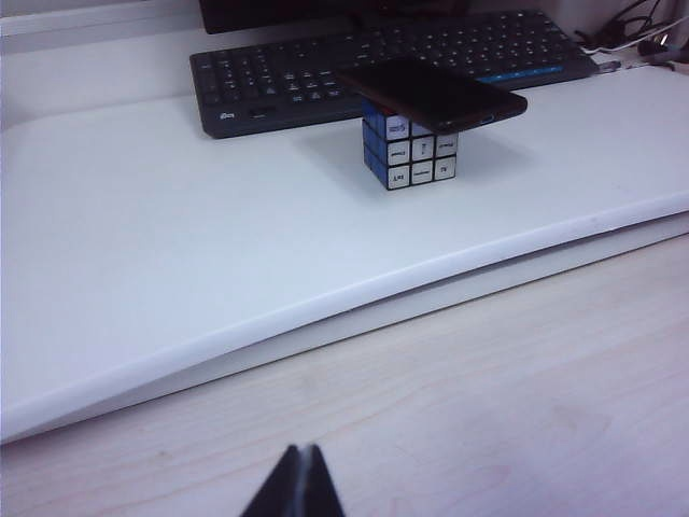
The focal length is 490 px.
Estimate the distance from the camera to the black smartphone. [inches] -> Approx. 13.0 inches.
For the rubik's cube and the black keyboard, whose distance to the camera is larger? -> The black keyboard.
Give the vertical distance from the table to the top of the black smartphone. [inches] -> Approx. 2.7 inches.
